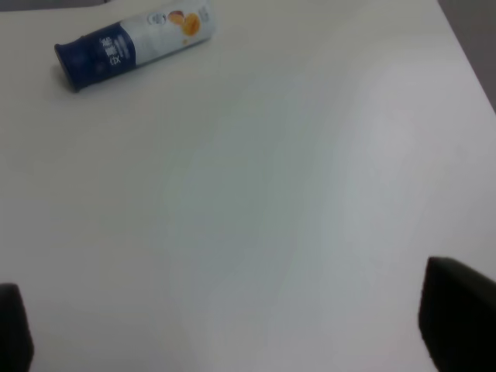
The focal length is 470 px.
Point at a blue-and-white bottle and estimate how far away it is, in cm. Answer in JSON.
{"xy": [132, 42], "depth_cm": 50.1}
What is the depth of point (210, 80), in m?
0.53
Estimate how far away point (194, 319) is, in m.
0.38
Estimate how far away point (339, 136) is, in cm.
48.6
